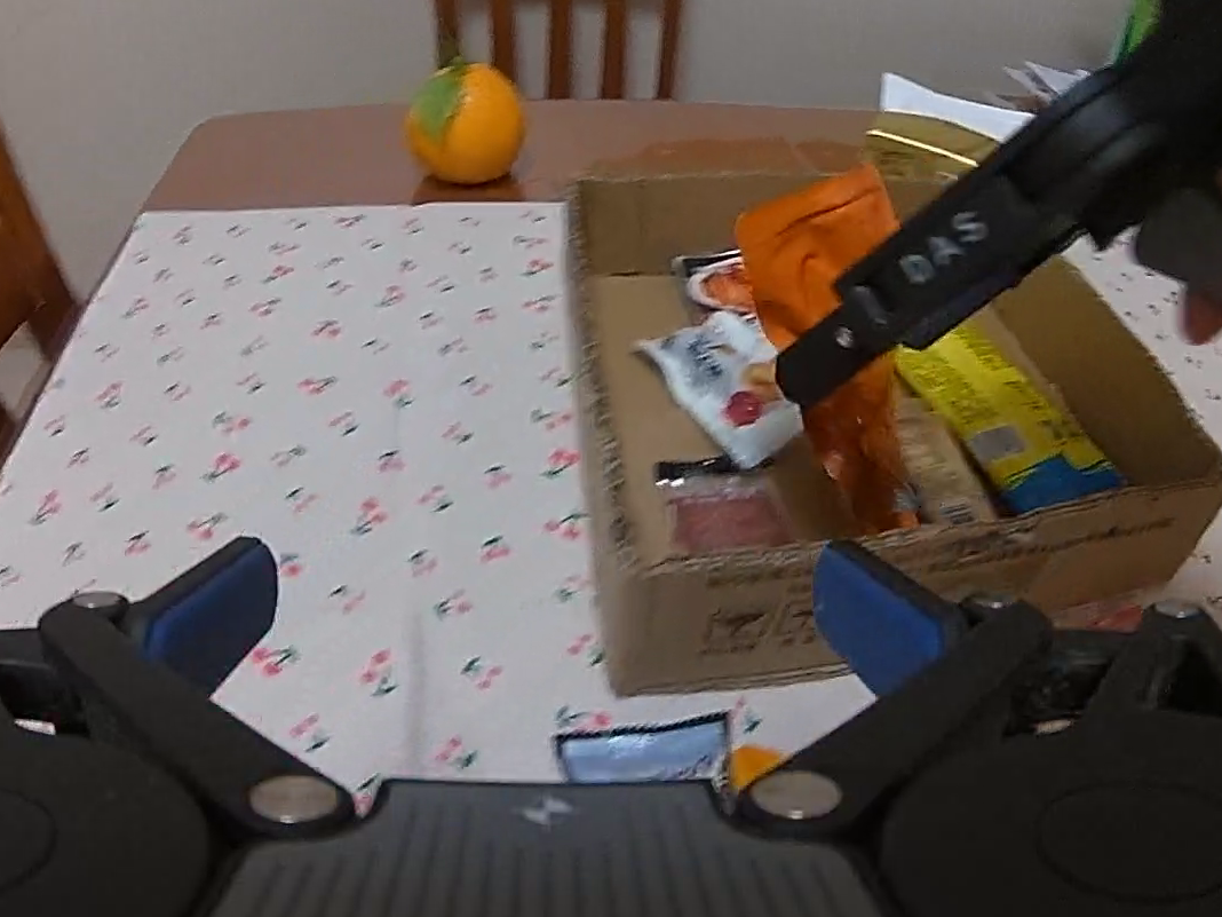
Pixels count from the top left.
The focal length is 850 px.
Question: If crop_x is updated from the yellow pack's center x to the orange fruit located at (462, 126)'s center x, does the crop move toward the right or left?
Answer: left

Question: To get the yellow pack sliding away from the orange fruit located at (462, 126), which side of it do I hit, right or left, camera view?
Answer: left

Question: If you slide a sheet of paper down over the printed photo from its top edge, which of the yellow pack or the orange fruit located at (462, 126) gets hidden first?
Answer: the orange fruit

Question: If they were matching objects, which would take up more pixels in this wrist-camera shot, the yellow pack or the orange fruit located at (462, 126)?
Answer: the yellow pack

